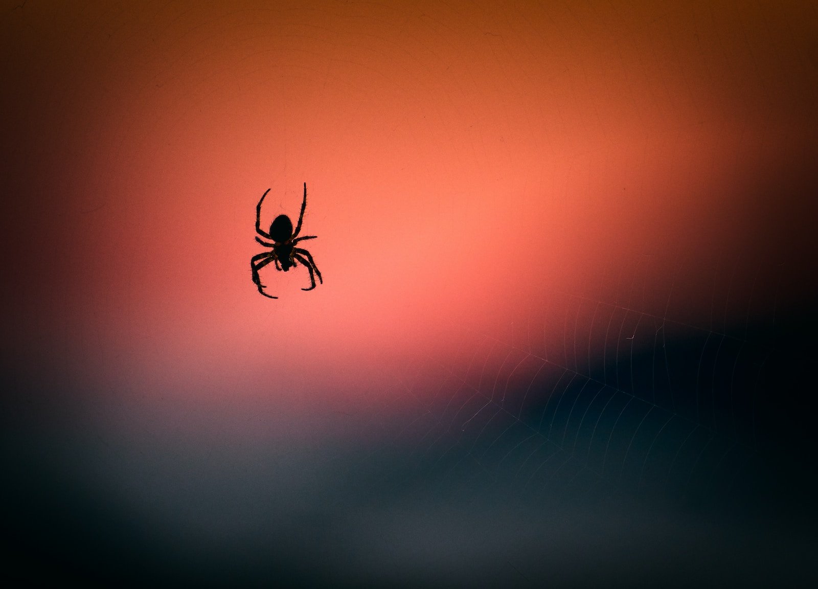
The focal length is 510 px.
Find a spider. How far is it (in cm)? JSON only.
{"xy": [282, 247], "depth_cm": 12.0}
